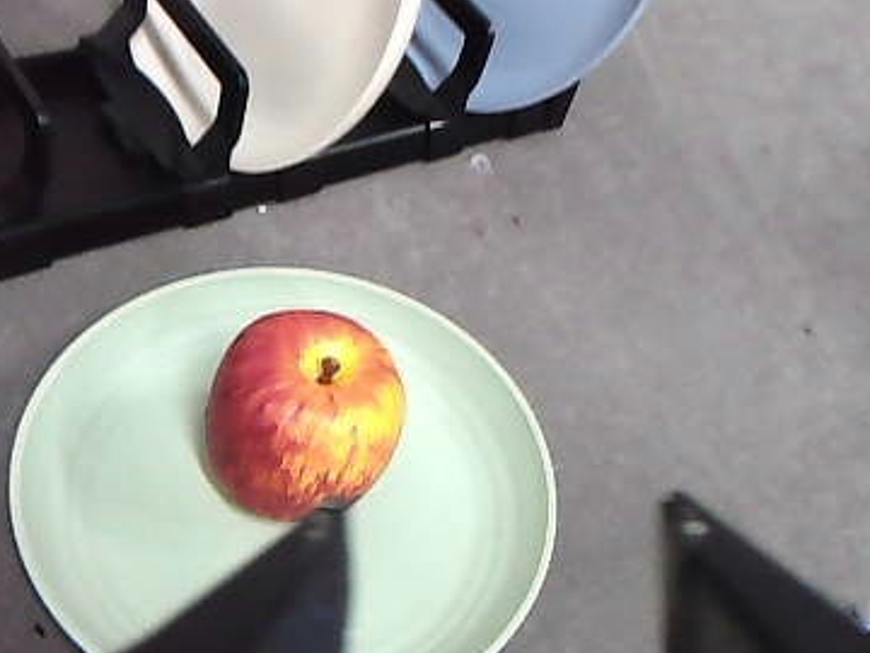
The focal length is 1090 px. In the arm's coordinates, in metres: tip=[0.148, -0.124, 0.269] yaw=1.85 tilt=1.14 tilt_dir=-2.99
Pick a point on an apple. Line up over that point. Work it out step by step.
Apple: at (308, 405)
Where the gripper would land: below the picture
Offset right in the picture ≈ -0.017 m
Offset up in the picture ≈ 0.168 m
Picture right, in the arm's axes = (cos(yaw), sin(yaw)) = (cos(1.85), sin(1.85)) = (-0.276, 0.961)
Picture up, in the arm's axes = (-sin(yaw), cos(yaw)) = (-0.961, -0.276)
Move = offset right × picture right + offset up × picture up = -0.017 × (-0.276, 0.961) + 0.168 × (-0.961, -0.276) = (-0.157, -0.063) m
New position = tip + move = (0.148, -0.124) + (-0.157, -0.063) = (-0.009, -0.187) m
Length of the move = √((-0.157)² + (-0.063)²) = 0.169 m
Lined up to begin with (within 0.02 m)? 0.169 ≥ 0.02, so no
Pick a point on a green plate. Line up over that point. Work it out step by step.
Green plate: at (126, 526)
Where the gripper would land: below the picture
Offset right in the picture ≈ -0.072 m
Offset up in the picture ≈ 0.149 m
Picture right, in the arm's axes = (cos(yaw), sin(yaw)) = (cos(1.85), sin(1.85)) = (-0.276, 0.961)
Picture up, in the arm's axes = (-sin(yaw), cos(yaw)) = (-0.961, -0.276)
Move = offset right × picture right + offset up × picture up = -0.072 × (-0.276, 0.961) + 0.149 × (-0.961, -0.276) = (-0.123, -0.110) m
New position = tip + move = (0.148, -0.124) + (-0.123, -0.110) = (0.025, -0.234) m
Length of the move = √((-0.123)² + (-0.110)²) = 0.165 m
Lined up to begin with (within 0.02 m)? 0.165 ≥ 0.02, so no
